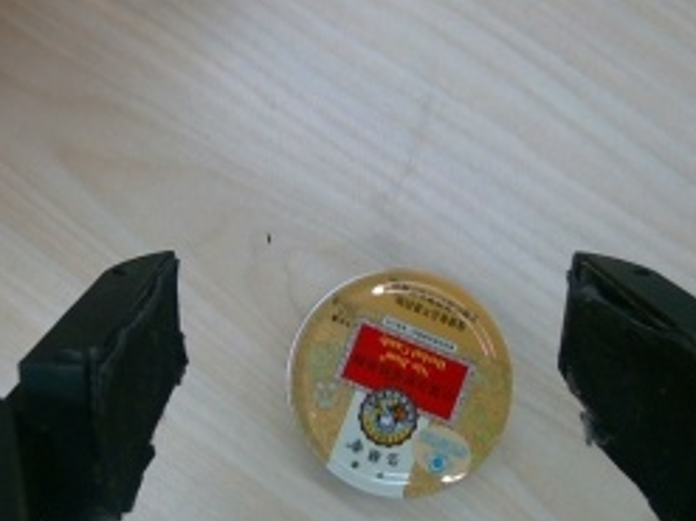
the small round tin width - 68 millimeters
the small round tin camera range - 189 millimeters
